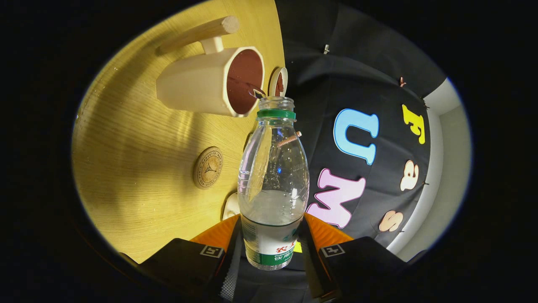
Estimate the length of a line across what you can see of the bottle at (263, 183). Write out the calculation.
Physical size ~ 5.5 cm
Edge pixels: (238, 183), (309, 183)
Size in pixels = 309 - 238 = 71 px
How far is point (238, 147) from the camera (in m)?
0.346
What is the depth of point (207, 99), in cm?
8.2
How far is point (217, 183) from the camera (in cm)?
28.2
